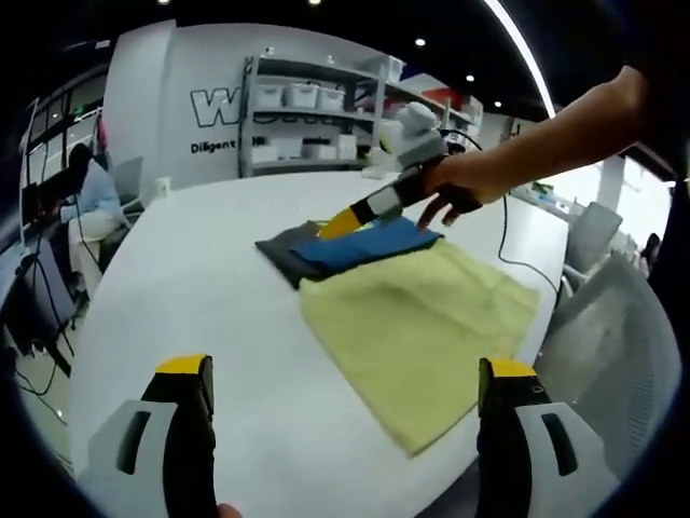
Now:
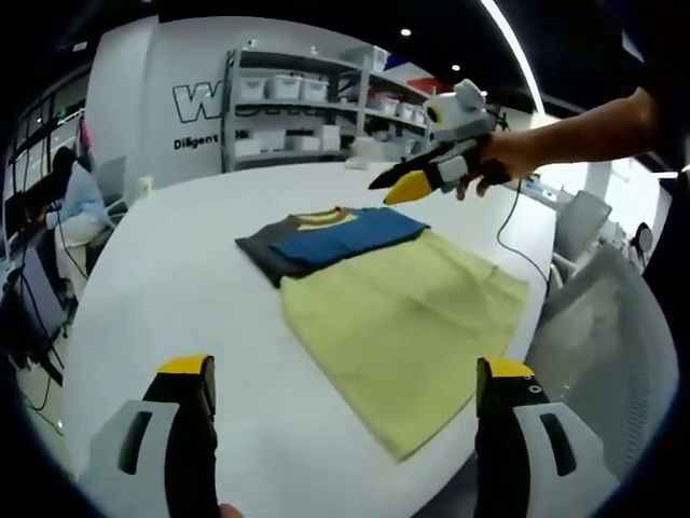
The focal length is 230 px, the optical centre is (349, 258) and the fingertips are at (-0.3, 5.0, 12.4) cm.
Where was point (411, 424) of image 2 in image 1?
[424, 421]
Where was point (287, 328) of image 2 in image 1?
[306, 328]
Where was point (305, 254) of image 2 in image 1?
[324, 258]
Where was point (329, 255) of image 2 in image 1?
[347, 260]
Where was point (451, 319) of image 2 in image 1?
[463, 325]
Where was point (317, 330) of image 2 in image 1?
[334, 331]
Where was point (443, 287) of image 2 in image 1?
[456, 294]
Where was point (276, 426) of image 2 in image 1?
[288, 422]
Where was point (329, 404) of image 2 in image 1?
[342, 401]
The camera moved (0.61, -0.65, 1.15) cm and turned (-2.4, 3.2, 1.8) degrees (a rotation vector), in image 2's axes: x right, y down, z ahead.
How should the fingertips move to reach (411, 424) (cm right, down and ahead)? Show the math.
In image 1: (424, 421)
Lens distortion: significant, but it mostly cancels in the depth
With the camera's turn undone = (424, 421) rotated by (2.4, -3.2, -1.8) degrees = (413, 402)
Shift in y = 402 - 424 = -22 px
Pixels from centre = 402 - 258 = 144 px
Depth = (focal length × move down - pixels from centre × move ahead) / shift = (230 × (-0.65) - 144 × 1.15) / (-22) = (-149.5 - 165.6) / (-22) = -315.1 / (-22) = 14.3 cm
Right of the camera ≈ 5.0 cm
Down from the camera ≈ 13.3 cm
Offset = (right, down, depth) - fingertips = (5.0, 13.3, 14.3) - (-0.3, 5.0, 12.4) = (5.3, 8.3, 1.9) cm
Between the fingers? no
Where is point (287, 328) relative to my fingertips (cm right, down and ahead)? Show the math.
In image 1: (306, 328)
Lens distortion: small
With the camera's turn undone = (306, 328) rotated by (2.4, -3.2, -1.8) degrees = (295, 320)
Shift in x = 295 - 287 = 8 px, too small to triangulate
Depth ≈ 22.5 cm
Right of the camera ≈ -6.5 cm
Down from the camera ≈ 7.3 cm
Offset = (right, down, depth) - fingertips = (-6.5, 7.3, 22.5) - (-0.3, 5.0, 12.4) = (-6.2, 2.3, 10.1) cm
Between the fingers? no
